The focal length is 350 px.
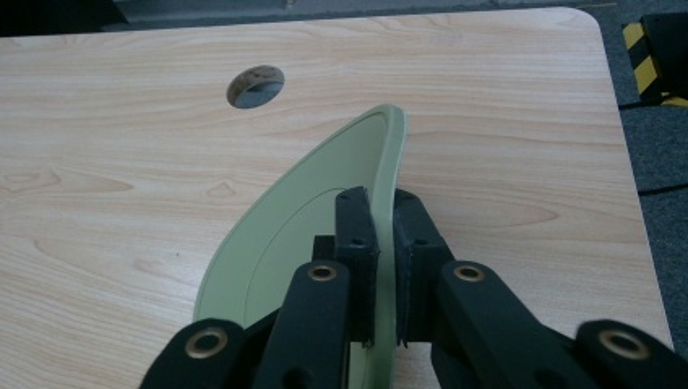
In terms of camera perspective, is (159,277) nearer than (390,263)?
No

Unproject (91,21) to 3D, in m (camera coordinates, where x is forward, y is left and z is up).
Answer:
(1.309, 0.942, 0.645)

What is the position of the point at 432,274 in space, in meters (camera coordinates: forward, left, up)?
(0.078, -0.020, -0.018)

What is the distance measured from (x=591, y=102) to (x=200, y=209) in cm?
25.5

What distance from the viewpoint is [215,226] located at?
22.2 centimetres

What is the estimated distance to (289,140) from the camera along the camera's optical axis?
24.7 cm

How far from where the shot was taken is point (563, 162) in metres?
0.197

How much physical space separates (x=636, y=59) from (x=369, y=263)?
1.247m

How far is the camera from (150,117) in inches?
11.48

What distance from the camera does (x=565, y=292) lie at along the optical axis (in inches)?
6.43

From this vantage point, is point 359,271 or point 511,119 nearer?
point 359,271

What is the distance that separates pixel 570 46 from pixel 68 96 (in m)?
0.427

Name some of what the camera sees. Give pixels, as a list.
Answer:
- tilted round pale-green plastic plate (325, 201)

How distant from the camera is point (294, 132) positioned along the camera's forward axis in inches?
9.84

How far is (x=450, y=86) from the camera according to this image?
243 millimetres

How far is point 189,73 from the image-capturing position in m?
0.313

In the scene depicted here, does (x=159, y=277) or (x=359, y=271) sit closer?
(x=359, y=271)

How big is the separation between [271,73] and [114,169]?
145 mm
